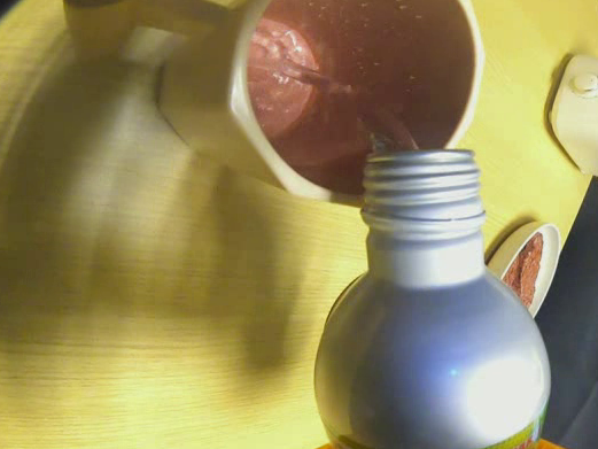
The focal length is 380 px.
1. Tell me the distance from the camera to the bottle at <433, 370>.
~6.7 cm.
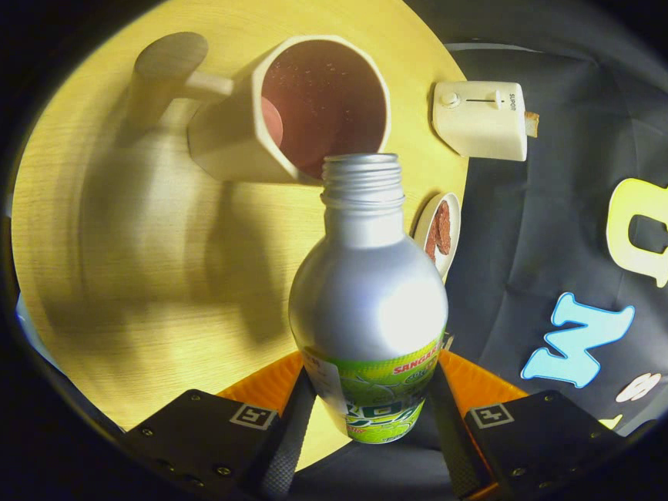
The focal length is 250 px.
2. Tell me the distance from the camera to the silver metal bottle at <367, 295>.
~7.7 cm.
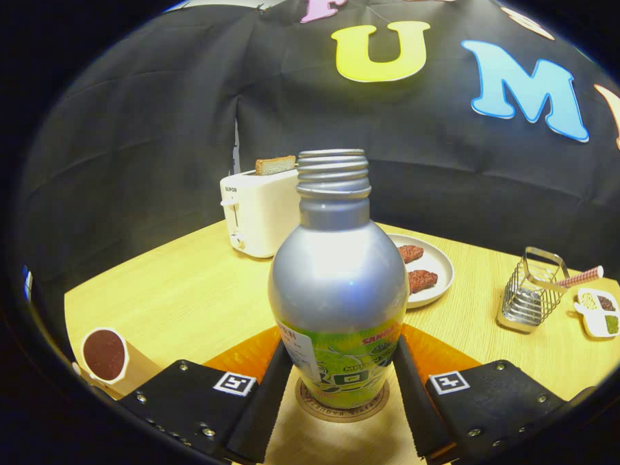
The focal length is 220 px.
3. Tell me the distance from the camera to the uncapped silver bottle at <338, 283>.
~7.5 cm.
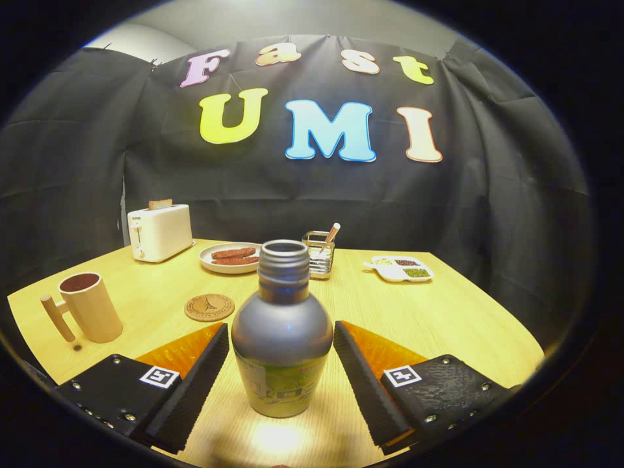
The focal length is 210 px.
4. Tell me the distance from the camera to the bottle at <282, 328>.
~9.6 cm.
